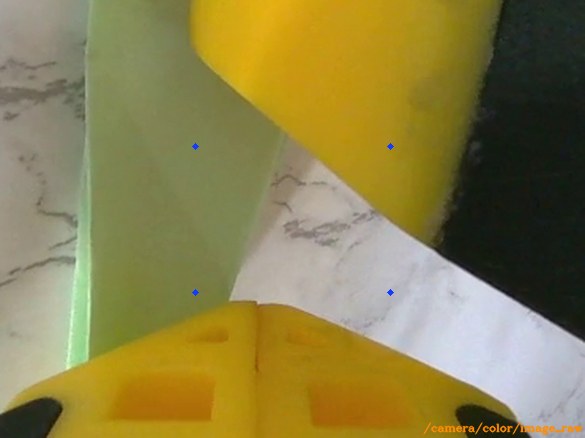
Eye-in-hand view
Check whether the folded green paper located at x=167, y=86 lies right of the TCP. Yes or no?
No
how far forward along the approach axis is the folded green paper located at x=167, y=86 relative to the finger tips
For the fingertips to be even with the folded green paper located at x=167, y=86, the arm must advance 0.2in.
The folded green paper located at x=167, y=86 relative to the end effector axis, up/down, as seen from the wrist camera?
In the eye-in-hand camera, the up/down gap between the gripper's aim and the folded green paper located at x=167, y=86 is 1.6in up.
